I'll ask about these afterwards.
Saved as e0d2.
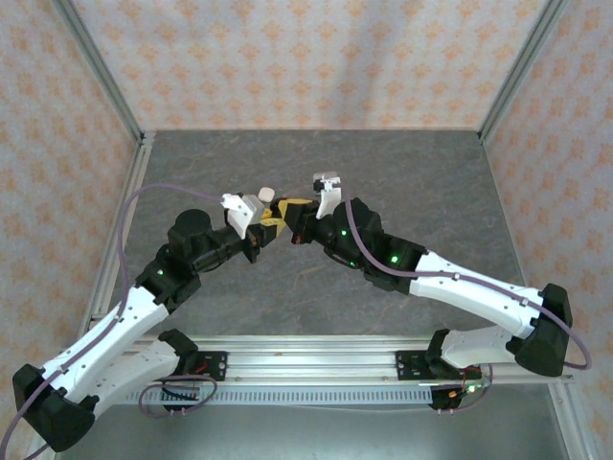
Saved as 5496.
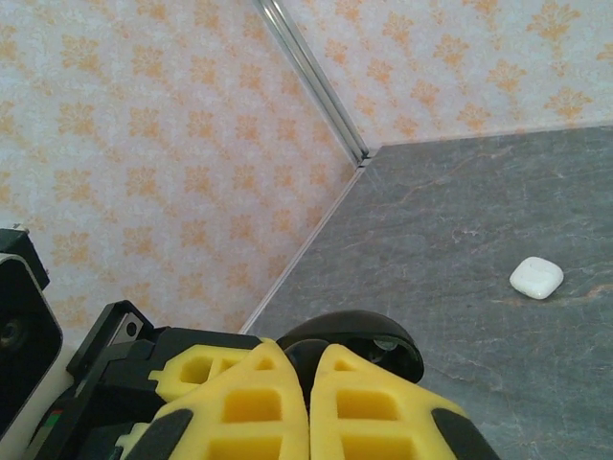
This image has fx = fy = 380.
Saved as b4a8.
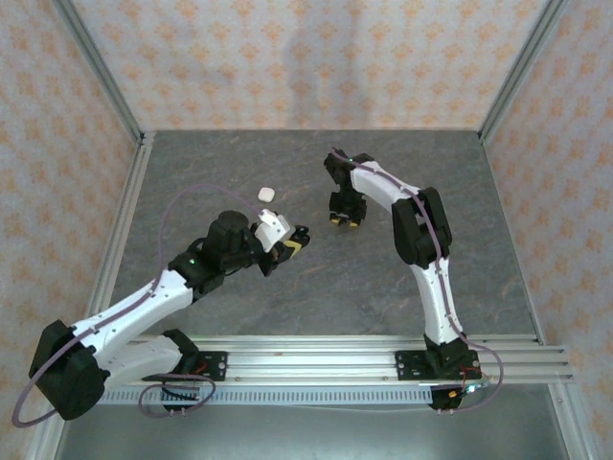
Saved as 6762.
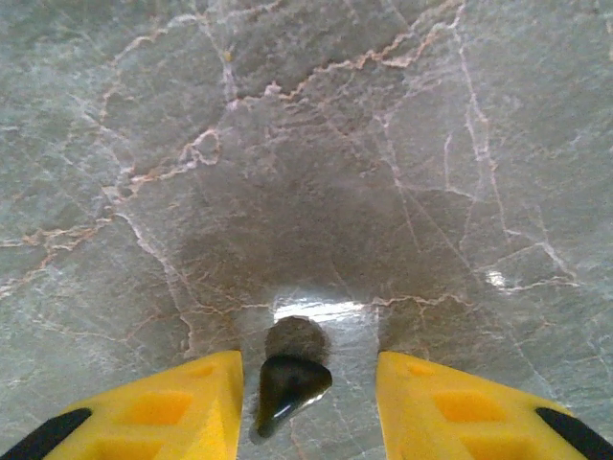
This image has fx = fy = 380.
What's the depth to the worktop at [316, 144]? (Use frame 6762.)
0.070 meters or so.
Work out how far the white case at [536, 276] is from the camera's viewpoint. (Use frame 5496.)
0.407 meters, roughly.
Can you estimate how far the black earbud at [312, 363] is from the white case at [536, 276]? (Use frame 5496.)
Close to 0.409 meters.
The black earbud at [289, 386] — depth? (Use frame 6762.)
Maybe 0.086 meters.
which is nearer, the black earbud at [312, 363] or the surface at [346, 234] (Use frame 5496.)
The black earbud at [312, 363], I think.
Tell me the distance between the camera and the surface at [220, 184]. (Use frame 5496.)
Close to 0.689 meters.
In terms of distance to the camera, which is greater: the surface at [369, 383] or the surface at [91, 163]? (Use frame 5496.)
I'd go with the surface at [91, 163].
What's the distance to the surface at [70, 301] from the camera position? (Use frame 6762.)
It's roughly 0.087 meters from the lens.
